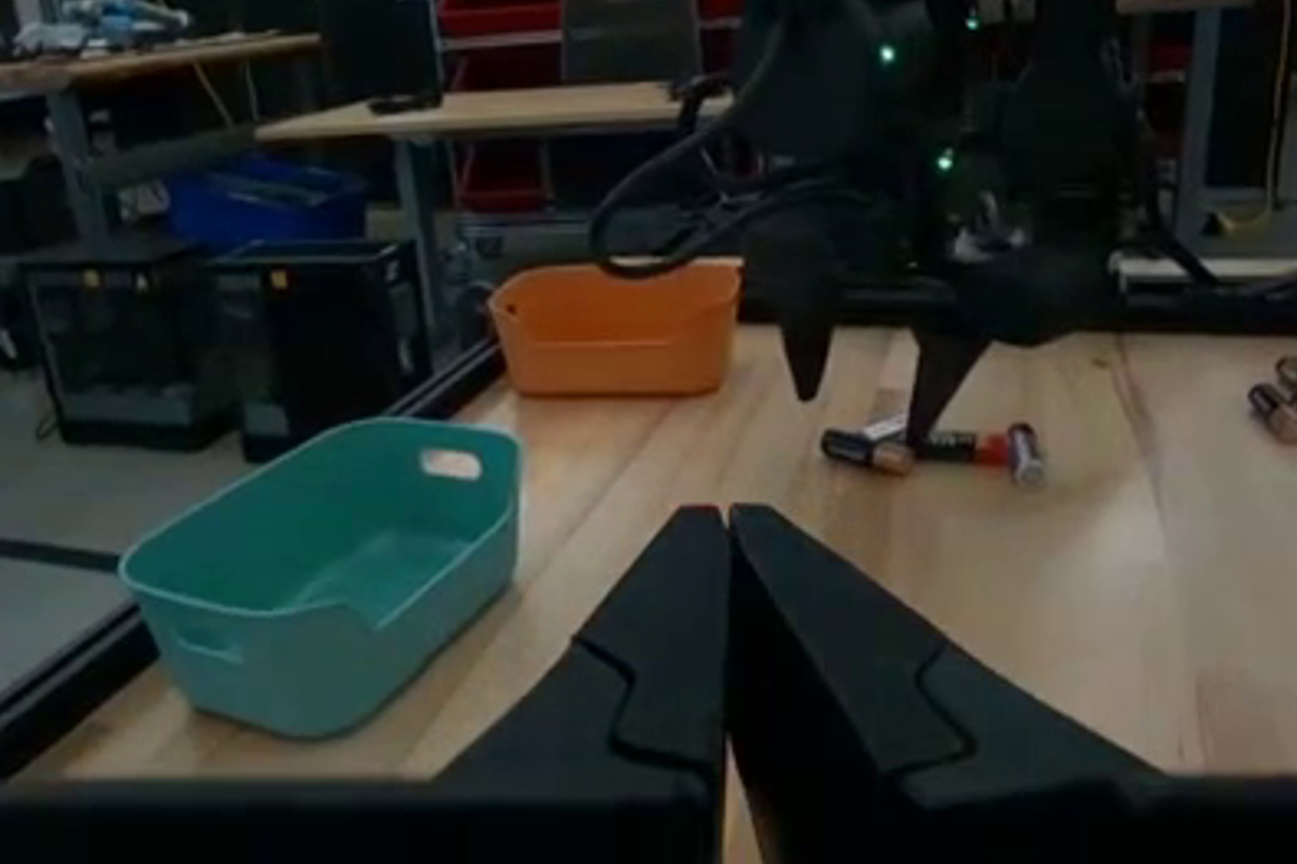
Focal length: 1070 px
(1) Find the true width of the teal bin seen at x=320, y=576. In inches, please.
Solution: Around 6.2 inches
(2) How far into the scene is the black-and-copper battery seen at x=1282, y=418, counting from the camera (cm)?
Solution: Around 53.6 centimeters
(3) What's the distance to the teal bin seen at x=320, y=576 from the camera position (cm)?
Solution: Around 47.1 centimeters
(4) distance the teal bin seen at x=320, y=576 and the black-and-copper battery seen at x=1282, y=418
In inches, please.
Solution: Around 18.8 inches
